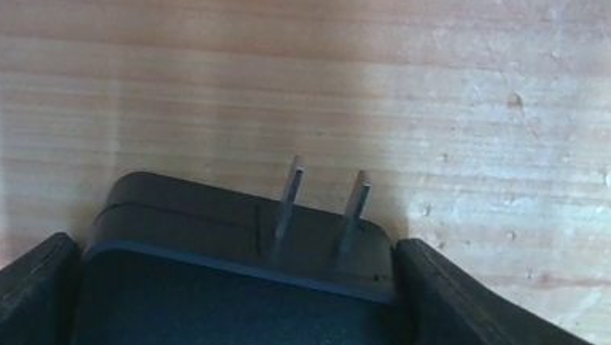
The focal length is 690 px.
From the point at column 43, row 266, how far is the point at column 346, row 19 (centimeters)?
About 7.1 centimeters, straight-line.
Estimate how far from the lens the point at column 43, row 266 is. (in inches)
Its depth is about 4.5 inches.
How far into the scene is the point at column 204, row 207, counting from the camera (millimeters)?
Close to 135 millimeters.
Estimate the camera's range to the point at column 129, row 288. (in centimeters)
Its depth is about 11.9 centimeters.
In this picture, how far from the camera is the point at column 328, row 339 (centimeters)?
Around 12.5 centimeters.
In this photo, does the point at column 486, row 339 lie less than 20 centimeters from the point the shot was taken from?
yes
